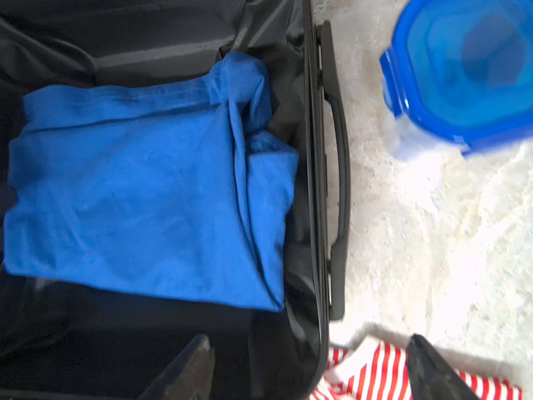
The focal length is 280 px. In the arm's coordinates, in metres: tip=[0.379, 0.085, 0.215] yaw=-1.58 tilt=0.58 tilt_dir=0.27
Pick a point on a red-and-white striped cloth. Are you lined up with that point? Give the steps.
Red-and-white striped cloth: at (377, 391)
Spot straight below the gripper: (329, 277)
Offset right in the picture ≈ 0.039 m
Offset up in the picture ≈ -0.119 m
Picture right, in the arm's axes = (cos(yaw), sin(yaw)) = (cos(-1.58), sin(-1.58)) = (-0.009, -1.000)
Picture up, in the arm's axes = (-sin(yaw), cos(yaw)) = (1.000, -0.009)
Move = offset right × picture right + offset up × picture up = 0.039 × (-0.009, -1.000) + (-0.119) × (1.000, -0.009) = (-0.119, -0.038) m
New position = tip + move = (0.379, 0.085) + (-0.119, -0.038) = (0.260, 0.047) m
Length of the move = √((-0.119)² + (-0.038)²) = 0.125 m
Lined up (within 0.02 m)? 0.125 ≥ 0.02, so no
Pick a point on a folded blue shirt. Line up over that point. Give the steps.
Folded blue shirt: at (141, 189)
Spot straight below the gripper: (329, 277)
Offset right in the picture ≈ -0.180 m
Offset up in the picture ≈ 0.065 m
Picture right, in the arm's axes = (cos(yaw), sin(yaw)) = (cos(-1.58), sin(-1.58)) = (-0.009, -1.000)
Picture up, in the arm's axes = (-sin(yaw), cos(yaw)) = (1.000, -0.009)
Move = offset right × picture right + offset up × picture up = -0.180 × (-0.009, -1.000) + 0.065 × (1.000, -0.009) = (0.067, 0.179) m
New position = tip + move = (0.379, 0.085) + (0.067, 0.179) = (0.446, 0.264) m
Length of the move = √(0.067² + 0.179²) = 0.191 m
Lined up to begin with (within 0.02 m)? 0.191 ≥ 0.02, so no
